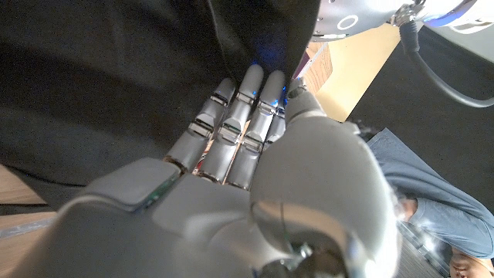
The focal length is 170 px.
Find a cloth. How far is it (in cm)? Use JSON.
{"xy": [451, 215], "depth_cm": 72.1}
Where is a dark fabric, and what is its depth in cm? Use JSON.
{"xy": [116, 65], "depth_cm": 16.1}
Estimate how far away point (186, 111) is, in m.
0.248
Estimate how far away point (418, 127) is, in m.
1.332
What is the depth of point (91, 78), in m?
0.155
